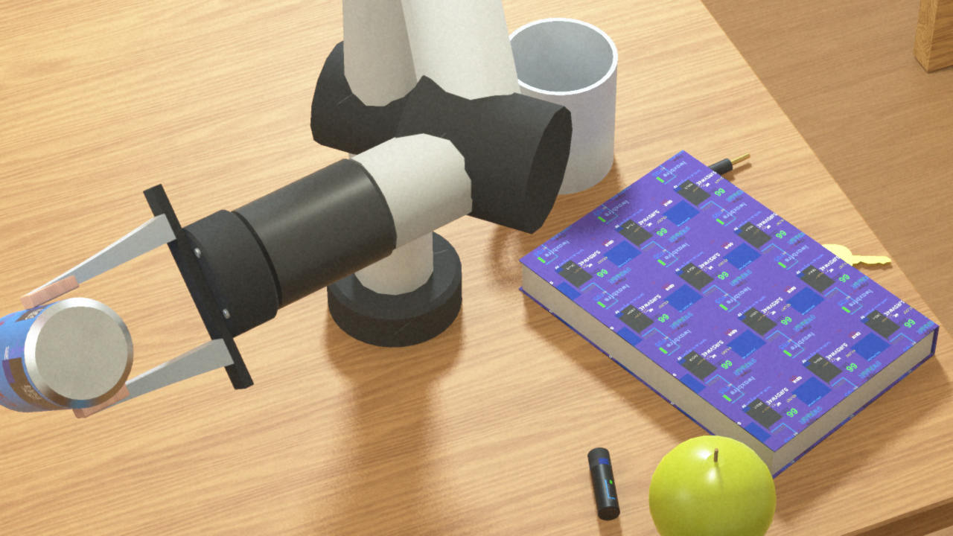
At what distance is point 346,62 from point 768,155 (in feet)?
1.303

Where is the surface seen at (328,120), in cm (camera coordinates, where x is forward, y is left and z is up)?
(172.1, 9.3, 9.3)

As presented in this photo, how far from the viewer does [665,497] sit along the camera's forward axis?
1.673 metres

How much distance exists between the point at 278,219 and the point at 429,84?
118 mm

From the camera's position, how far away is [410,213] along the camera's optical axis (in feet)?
4.636

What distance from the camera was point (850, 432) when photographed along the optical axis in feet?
5.851

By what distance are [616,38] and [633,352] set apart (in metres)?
0.343

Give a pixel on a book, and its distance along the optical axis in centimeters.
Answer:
[728, 310], 182.1 centimeters

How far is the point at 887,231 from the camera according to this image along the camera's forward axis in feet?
10.678

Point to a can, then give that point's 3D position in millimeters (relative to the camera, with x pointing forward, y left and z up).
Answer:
[63, 356], at (1301, 197, -42)

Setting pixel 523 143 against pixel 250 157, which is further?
pixel 250 157

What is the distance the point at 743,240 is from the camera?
6.129ft

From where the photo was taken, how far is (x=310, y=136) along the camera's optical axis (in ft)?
6.517

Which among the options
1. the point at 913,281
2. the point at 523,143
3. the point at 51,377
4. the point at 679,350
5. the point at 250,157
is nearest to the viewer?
the point at 51,377

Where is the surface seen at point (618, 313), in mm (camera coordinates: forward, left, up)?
(1820, -95, -31)

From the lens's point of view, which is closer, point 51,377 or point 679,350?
point 51,377

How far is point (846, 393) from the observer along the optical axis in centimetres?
176.9

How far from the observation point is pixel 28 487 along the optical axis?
1754 millimetres

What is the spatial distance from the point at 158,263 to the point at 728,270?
0.395m
